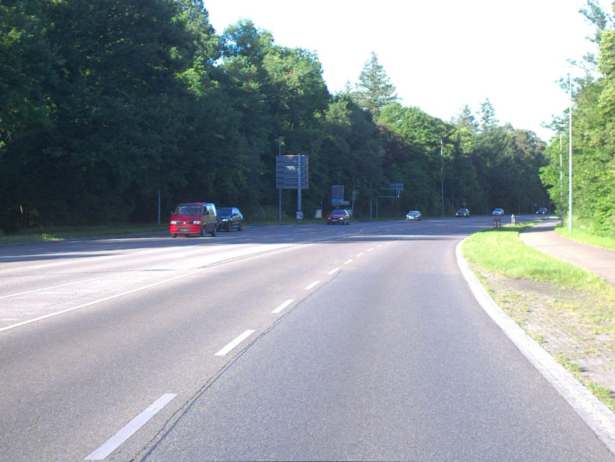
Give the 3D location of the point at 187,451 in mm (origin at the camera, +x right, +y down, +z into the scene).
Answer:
(-793, 1445, 8691)

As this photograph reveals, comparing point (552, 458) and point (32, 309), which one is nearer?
point (552, 458)

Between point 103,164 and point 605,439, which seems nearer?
point 605,439

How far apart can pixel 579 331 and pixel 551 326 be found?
91 cm

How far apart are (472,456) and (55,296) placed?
52.2ft

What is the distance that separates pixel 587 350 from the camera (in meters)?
15.8

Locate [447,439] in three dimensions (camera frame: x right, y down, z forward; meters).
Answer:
(0.99, 1.46, 9.30)

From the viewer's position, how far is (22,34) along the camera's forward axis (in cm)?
6162

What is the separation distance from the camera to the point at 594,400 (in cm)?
1148

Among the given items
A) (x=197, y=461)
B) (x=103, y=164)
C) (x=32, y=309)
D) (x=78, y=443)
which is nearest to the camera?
(x=197, y=461)

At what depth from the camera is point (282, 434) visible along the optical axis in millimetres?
9442

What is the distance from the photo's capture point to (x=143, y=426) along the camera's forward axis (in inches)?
381

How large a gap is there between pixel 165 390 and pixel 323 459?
325 cm

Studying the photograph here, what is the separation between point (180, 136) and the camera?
78.4 metres

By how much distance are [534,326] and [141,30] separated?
63.5m

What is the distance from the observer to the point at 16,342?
1540 centimetres

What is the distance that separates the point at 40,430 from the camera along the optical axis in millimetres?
9458

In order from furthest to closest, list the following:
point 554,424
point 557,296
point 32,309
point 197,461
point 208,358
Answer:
1. point 557,296
2. point 32,309
3. point 208,358
4. point 554,424
5. point 197,461

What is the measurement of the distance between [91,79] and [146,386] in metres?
68.3

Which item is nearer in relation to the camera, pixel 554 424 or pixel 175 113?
pixel 554 424

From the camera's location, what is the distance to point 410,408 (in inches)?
424

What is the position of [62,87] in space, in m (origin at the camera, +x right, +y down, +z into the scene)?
(-14.03, -8.14, 75.45)

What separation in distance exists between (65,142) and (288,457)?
2756 inches
